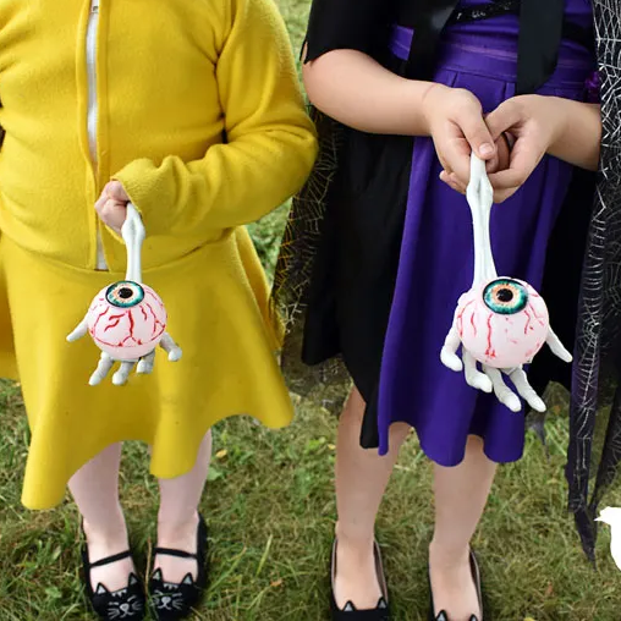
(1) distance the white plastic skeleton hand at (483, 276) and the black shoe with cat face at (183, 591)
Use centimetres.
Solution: 88.0 cm
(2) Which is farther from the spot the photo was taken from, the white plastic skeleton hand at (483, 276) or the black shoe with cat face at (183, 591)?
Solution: the black shoe with cat face
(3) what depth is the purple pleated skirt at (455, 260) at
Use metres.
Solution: 1.400 m
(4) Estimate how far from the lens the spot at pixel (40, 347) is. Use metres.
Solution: 1.499 m
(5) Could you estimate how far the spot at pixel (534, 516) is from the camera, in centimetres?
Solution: 202.0 cm
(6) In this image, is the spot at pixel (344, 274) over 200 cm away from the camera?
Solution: nope
